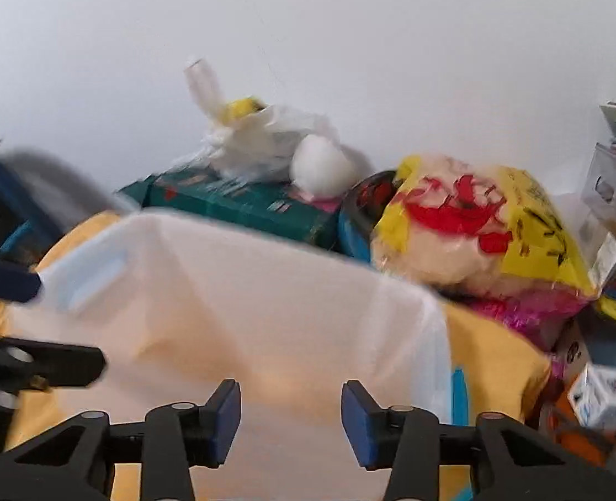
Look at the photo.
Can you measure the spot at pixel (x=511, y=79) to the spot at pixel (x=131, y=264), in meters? about 0.535 m
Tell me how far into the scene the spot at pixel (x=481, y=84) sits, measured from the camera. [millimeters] about 517 mm
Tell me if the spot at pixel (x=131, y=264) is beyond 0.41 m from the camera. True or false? false
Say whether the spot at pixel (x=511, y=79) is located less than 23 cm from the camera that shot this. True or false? false
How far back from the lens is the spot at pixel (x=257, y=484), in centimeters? about 21.7 cm
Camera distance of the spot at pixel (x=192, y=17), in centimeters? about 61.2 cm
